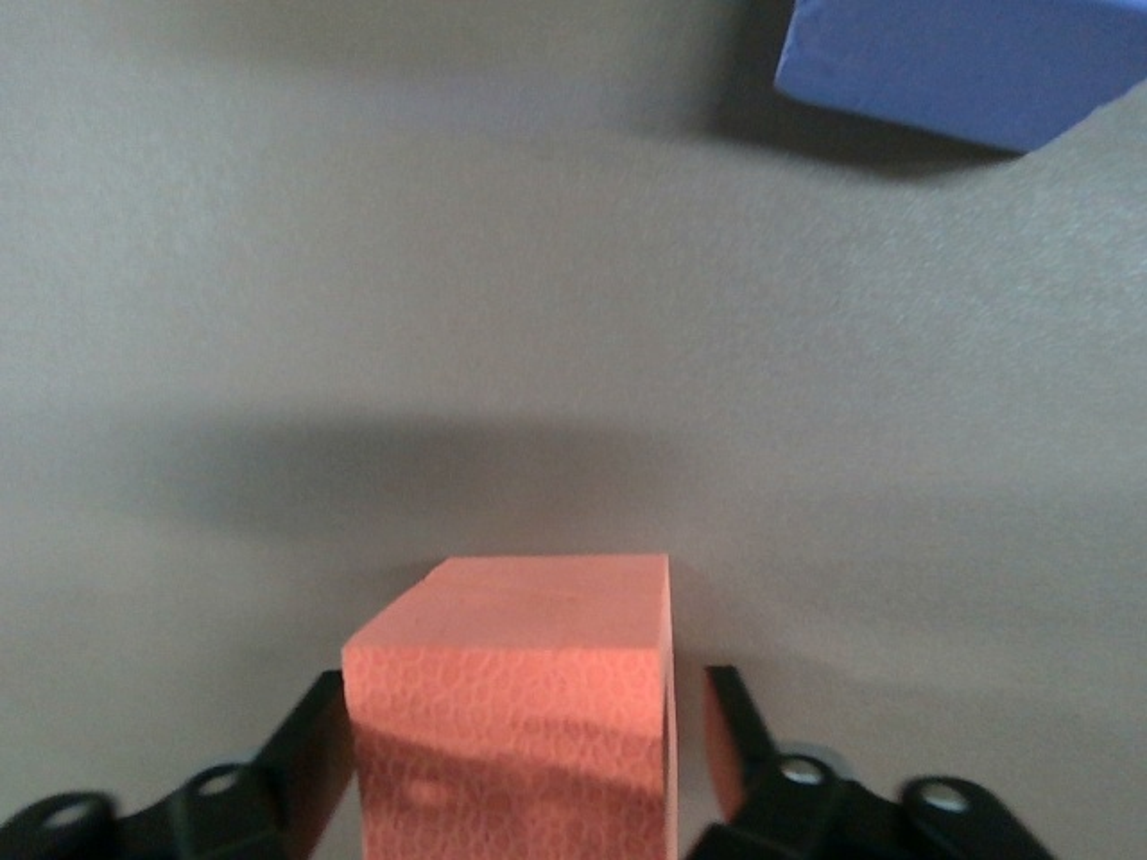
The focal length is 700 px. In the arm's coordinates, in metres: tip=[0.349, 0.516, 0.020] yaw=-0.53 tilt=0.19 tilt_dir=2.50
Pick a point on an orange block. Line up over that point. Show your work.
Orange block: pixel (513, 708)
Spot straight below the gripper: (532, 685)
Offset right in the image ≈ 0.008 m (measured parallel to the ground, though from here the point appears left of the landing spot)
Offset up in the image ≈ 0.018 m (measured parallel to the ground, though from here the point appears below the landing spot)
Image right, in the arm's axes = (cos(yaw), sin(yaw)) = (cos(-0.53), sin(-0.53)) = (0.863, -0.506)
Image up, in the arm's axes = (-sin(yaw), cos(yaw)) = (0.506, 0.863)
Move = offset right × image right + offset up × image up = 0.008 × (0.863, -0.506) + 0.018 × (0.506, 0.863) = (0.016, 0.011) m
New position = tip + move = (0.349, 0.516) + (0.016, 0.011) = (0.365, 0.527) m
Distance to move = √(0.016² + 0.011²) = 0.019 m
Lined up before moving (within 0.02 m)? 0.019 < 0.02, so yes
